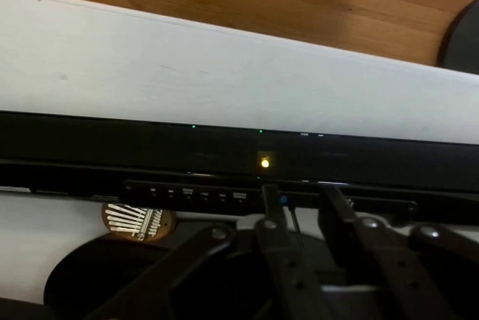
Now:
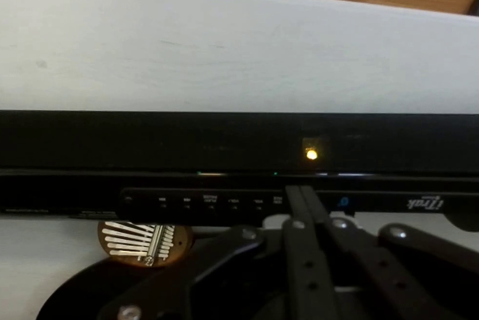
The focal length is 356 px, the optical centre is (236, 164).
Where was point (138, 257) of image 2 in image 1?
[132, 233]
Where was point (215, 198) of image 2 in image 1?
[191, 191]
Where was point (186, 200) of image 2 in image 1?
[170, 191]
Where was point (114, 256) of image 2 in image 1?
[114, 231]
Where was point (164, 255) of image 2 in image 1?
[153, 233]
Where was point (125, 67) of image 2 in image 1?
[130, 83]
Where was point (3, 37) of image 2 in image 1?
[33, 53]
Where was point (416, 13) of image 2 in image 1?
[358, 57]
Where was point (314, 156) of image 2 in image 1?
[266, 165]
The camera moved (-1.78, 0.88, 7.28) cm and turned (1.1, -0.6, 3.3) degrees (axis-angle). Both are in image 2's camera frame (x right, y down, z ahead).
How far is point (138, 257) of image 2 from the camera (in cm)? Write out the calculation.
Same point in image 1: (132, 233)
Lens distortion: small
Corrected for the turn = (132, 233) rotated by (-1.1, 0.6, -3.3) degrees = (140, 246)
Shift in y = 246 - 257 = -11 px
Pixels from centre = 246 - 164 = 82 px
Depth = (focal length · move down - pixels from centre · move ahead) / shift = (356 · 0.88 - 82 · 7.28) / (-11) = (313.28 - 596.96) / (-11) = -283.68 / (-11) = 25.8 cm
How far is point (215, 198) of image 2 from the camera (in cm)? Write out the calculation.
Same point in image 1: (191, 191)
Lens distortion: small
Corrected for the turn = (191, 191) rotated by (-1.1, 0.6, -3.3) degrees = (197, 200)
Shift in x = 197 - 215 = -18 px
Pixels from centre = 197 - 236 = -39 px
Depth = (focal length · move right - pixels from centre · move ahead) / shift = (356 · (-1.78) - (-39) · 7.28) / (-18) = (-633.68 - (-283.92)) / (-18) = -349.76 / (-18) = 19.4 cm
